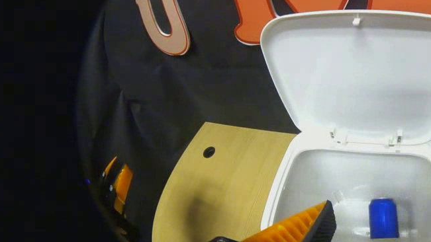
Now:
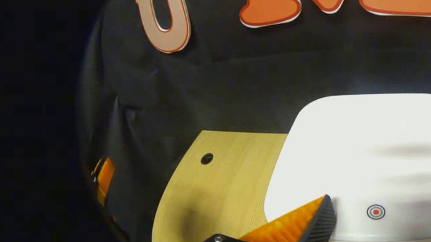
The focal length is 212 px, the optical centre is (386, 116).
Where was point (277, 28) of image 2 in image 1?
hidden
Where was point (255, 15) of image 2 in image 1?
[249, 33]
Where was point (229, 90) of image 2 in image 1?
[231, 91]
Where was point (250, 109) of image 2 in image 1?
[251, 109]
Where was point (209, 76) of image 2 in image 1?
[211, 77]
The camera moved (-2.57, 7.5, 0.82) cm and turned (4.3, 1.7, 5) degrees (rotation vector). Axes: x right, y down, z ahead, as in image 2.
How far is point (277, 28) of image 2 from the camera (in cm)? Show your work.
Same point in image 1: hidden, so can't triangulate
Depth ≈ 30.2 cm
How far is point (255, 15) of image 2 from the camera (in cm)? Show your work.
Same point in image 1: (249, 33)
Lens distortion: too large to triangulate
Depth ≈ 26.1 cm
